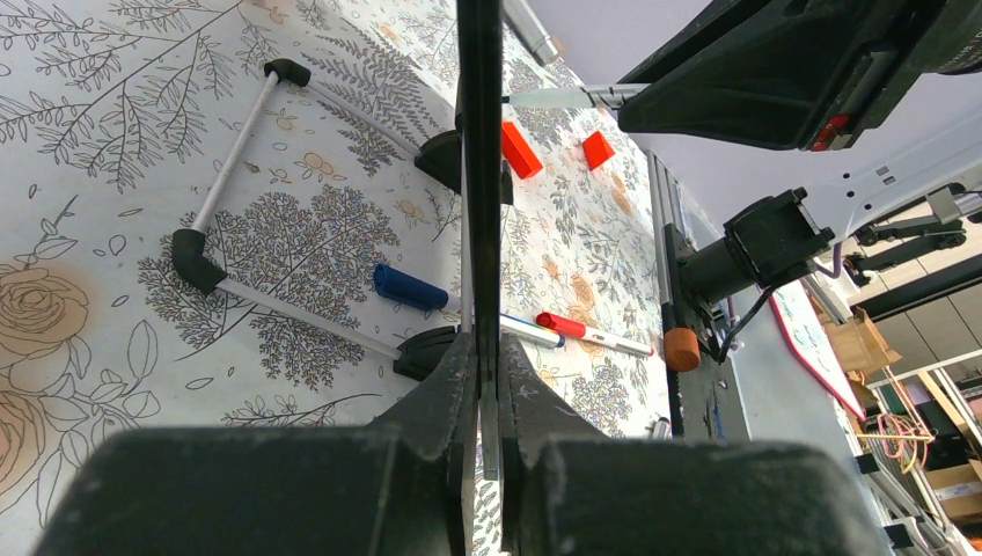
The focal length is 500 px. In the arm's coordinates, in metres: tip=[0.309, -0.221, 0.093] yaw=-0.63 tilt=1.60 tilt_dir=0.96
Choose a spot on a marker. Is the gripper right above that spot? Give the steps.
Marker: at (568, 327)
Spot straight below the gripper: (344, 439)
Gap right in the picture: about 0.141 m
Gap up in the picture: about 0.121 m
Picture right, in the arm's axes = (cos(yaw), sin(yaw)) = (cos(-0.63), sin(-0.63)) = (0.808, -0.589)
Picture up, in the arm's axes = (-sin(yaw), cos(yaw)) = (0.589, 0.808)
Move = gap right * picture right + gap up * picture up = 0.141 * (0.808, -0.589) + 0.121 * (0.589, 0.808) = (0.185, 0.015) m
Target = tip + move = (0.309, -0.221) + (0.185, 0.015) = (0.494, -0.206) m
Distance to move = sqrt(0.185^2 + 0.015^2) = 0.186 m
Lined up (within 0.02 m)? 0.186 >= 0.02, so no
